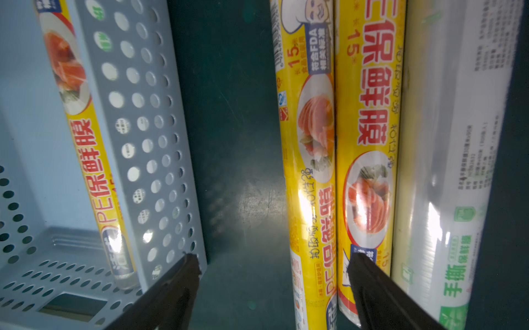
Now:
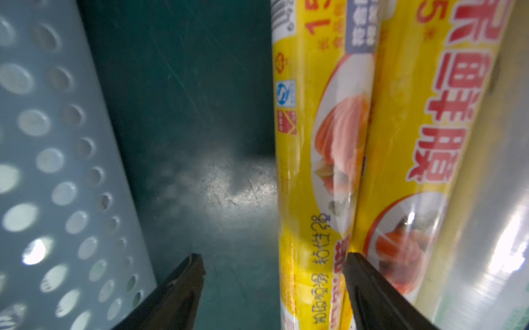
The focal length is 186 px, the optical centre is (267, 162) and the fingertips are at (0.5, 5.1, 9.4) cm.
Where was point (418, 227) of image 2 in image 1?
[370, 176]
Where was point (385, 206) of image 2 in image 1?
[349, 164]
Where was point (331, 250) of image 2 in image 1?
[316, 195]
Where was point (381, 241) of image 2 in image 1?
[350, 190]
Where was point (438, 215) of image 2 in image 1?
[383, 169]
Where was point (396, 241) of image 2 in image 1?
[359, 189]
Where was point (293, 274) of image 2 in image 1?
[294, 217]
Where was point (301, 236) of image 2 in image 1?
[296, 187]
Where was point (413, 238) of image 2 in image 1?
[369, 185]
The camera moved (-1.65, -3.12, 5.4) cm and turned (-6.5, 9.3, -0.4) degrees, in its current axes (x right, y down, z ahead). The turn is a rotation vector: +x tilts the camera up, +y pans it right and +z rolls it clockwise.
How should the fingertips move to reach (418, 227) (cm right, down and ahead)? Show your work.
Same point in image 1: (370, 176)
Lens distortion: small
Corrected for the turn = (370, 176) rotated by (6.5, -9.3, 0.4) degrees = (333, 155)
Disparity in x = 333 - 418 = -85 px
Pixels from centre = 333 - 267 = 66 px
Depth = (focal length * move right - pixels from centre * move ahead) / disparity = (186 * (-1.65) - 66 * 5.4) / (-85) = (-306.9 - 356.4) / (-85) = -663.3 / (-85) = 7.8 cm
Right of the camera = (x - centre x) * depth / focal length = (418 - 267) * 7.8 / 186 = 6.3 cm
Down from the camera = (y - centre y) * depth / focal length = (227 - 162) * 7.8 / 186 = 2.7 cm
Offset = (right, down, depth) - fingertips = (6.3, 2.7, 7.8) - (0.5, 5.1, 9.4) = (5.8, -2.4, -1.6) cm
Between the fingers? no
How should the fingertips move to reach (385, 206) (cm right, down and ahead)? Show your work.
Same point in image 1: (349, 164)
Lens distortion: small
Corrected for the turn = (349, 164) rotated by (6.5, -9.3, 0.4) degrees = (315, 144)
Disparity in x = 315 - 385 = -70 px
Pixels from centre = 315 - 267 = 48 px
Depth = (focal length * move right - pixels from centre * move ahead) / disparity = (186 * (-1.65) - 48 * 5.4) / (-70) = (-306.9 - 259.2) / (-70) = -566.1 / (-70) = 8.1 cm
Right of the camera = (x - centre x) * depth / focal length = (385 - 267) * 8.1 / 186 = 5.1 cm
Down from the camera = (y - centre y) * depth / focal length = (206 - 162) * 8.1 / 186 = 1.9 cm
Offset = (right, down, depth) - fingertips = (5.1, 1.9, 8.1) - (0.5, 5.1, 9.4) = (4.6, -3.2, -1.3) cm
Between the fingers? no
